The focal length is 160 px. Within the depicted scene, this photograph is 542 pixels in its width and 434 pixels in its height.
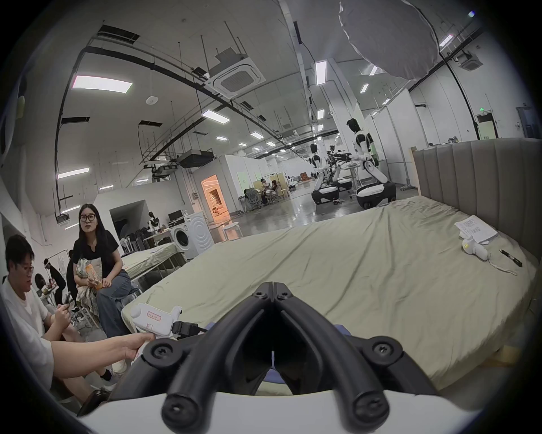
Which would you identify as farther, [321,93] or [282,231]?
[321,93]

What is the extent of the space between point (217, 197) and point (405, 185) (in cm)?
812.8

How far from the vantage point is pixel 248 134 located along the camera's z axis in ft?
26.309

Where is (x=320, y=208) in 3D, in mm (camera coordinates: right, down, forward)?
(1193, -199, 3726)

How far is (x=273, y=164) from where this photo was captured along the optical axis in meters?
8.345

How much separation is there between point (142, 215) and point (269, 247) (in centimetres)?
787.4

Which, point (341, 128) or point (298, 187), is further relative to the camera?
point (298, 187)

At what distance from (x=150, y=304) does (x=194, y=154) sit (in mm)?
7189

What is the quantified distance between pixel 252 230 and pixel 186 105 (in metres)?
5.775

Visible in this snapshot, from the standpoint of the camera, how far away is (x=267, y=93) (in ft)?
19.662

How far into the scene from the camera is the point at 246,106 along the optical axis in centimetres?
672.4

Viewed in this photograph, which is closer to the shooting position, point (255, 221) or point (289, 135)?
point (255, 221)

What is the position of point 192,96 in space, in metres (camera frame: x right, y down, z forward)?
(-2.982, -4.611, 4.528)

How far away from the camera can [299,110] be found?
7.356 meters

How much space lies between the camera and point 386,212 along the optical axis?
0.883 meters

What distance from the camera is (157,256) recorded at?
65.56 inches

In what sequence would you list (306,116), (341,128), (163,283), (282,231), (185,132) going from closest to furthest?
(163,283)
(282,231)
(185,132)
(341,128)
(306,116)

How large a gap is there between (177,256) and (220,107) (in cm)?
438.3

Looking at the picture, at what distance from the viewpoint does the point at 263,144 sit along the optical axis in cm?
830.9

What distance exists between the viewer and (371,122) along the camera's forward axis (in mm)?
3363

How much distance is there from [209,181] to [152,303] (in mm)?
8184

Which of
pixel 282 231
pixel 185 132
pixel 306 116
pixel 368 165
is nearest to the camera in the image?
pixel 282 231

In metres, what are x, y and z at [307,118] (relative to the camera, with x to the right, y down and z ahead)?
(1.969, -5.312, 7.475)
